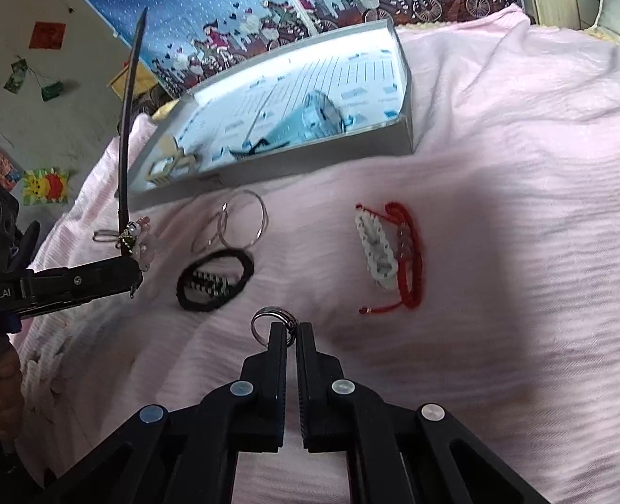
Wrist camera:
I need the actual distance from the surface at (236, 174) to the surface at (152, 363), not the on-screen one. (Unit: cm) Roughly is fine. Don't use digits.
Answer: sixteen centimetres
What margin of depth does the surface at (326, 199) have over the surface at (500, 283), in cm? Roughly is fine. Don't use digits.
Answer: seven centimetres
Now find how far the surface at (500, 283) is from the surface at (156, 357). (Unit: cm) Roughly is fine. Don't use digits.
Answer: eighteen centimetres
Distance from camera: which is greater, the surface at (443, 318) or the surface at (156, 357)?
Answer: the surface at (156, 357)
